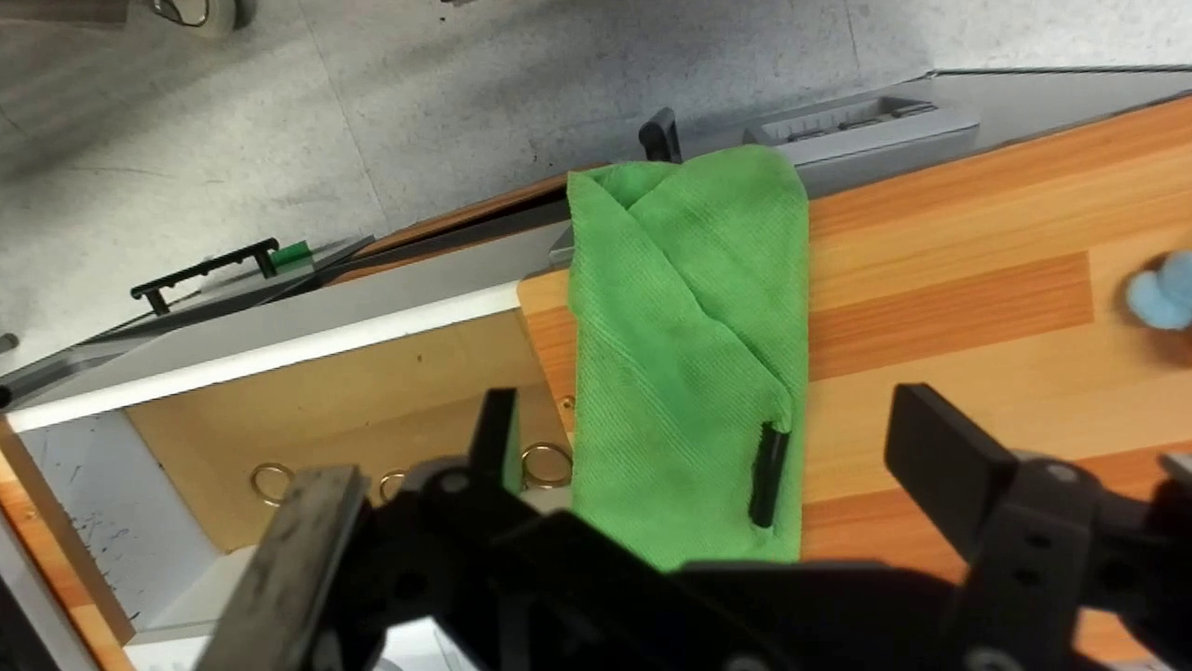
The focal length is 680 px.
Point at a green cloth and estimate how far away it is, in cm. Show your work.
Position in the image: (689, 267)
Opposite edges: (577, 359), (806, 355)
Size in pixels = sqrt((806 - 577)^2 + (359 - 355)^2) = 229 px
Real size ≈ 9.5 cm
Depth = focal length * real size / size in pixels = 680 * 9.5 / 229 = 28.2 cm
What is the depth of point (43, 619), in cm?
43.2
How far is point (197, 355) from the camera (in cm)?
42.1
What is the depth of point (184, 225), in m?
1.009
